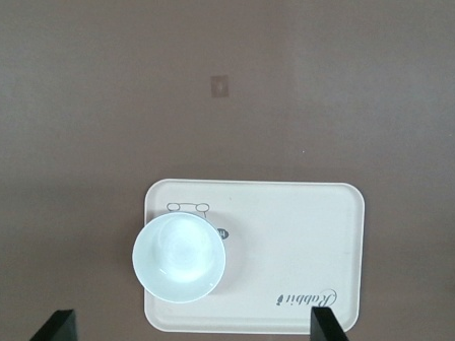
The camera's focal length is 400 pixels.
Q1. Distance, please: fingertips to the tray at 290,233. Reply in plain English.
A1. The straight-line distance between the gripper tips and the tray at 290,233 is 411mm.

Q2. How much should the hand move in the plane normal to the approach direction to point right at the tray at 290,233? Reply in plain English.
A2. The sideways and vertical offset from the gripper's axis to the tray at 290,233 is 109mm right and 67mm down.

